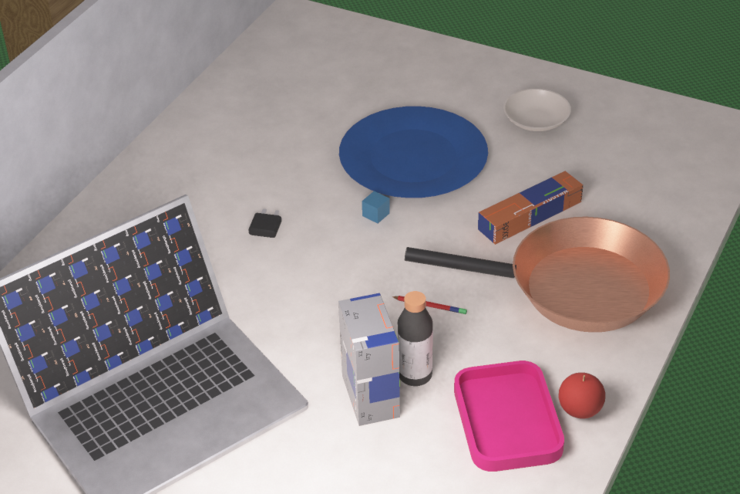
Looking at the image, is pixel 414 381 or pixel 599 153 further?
pixel 599 153

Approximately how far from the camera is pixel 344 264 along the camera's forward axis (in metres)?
2.232

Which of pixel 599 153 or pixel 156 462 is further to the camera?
pixel 599 153

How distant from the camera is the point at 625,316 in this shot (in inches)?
83.65

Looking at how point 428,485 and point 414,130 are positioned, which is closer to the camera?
point 428,485

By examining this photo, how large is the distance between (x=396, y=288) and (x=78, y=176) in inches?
23.34

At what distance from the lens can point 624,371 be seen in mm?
2045

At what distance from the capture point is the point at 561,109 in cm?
250.4

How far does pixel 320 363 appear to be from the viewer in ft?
6.797

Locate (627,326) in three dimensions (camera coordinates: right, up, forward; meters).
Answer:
(0.391, -0.120, 2.114)

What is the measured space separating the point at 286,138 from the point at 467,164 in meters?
0.332

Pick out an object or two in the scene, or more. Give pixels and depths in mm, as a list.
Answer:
- box (529, 207): 2266 mm

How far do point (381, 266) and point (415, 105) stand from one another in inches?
17.22

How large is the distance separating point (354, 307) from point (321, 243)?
0.351 meters

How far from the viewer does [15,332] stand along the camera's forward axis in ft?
6.414

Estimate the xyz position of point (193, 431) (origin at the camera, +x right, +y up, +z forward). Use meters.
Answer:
(-0.248, -0.259, 1.963)

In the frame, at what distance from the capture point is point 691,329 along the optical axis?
3161 millimetres

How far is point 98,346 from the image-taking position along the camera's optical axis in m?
2.026
